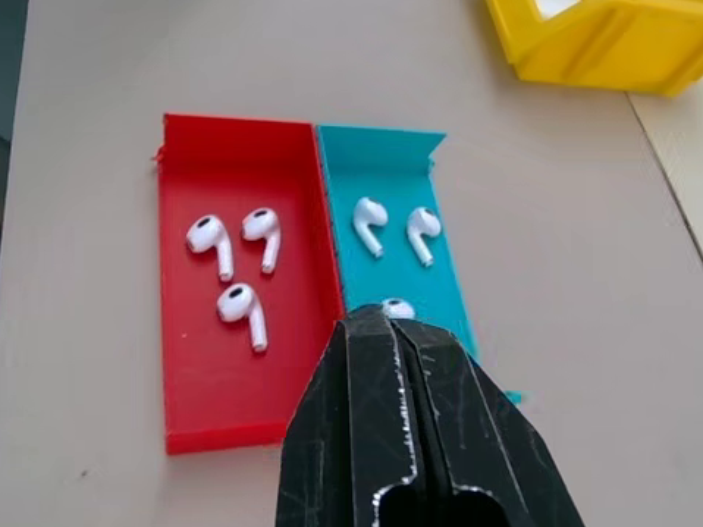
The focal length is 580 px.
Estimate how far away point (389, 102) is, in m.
0.351
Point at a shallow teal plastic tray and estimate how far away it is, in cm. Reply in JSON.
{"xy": [377, 163], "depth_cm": 31.7}
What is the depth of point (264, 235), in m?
0.278
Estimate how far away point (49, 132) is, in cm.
28.1
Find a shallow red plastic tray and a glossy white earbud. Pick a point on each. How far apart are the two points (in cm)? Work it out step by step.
Shallow red plastic tray: pixel (231, 395), depth ~ 24.5 cm
Glossy white earbud: pixel (237, 303), depth ~ 25.5 cm
Difference across the image ~ 3.9 cm
Depth difference = 25.5 - 24.5 = 1.0 cm
Straight-line distance = sqrt(difference across the image**2 + depth difference**2) = sqrt(3.9**2 + 1.0**2) = 4.0 cm
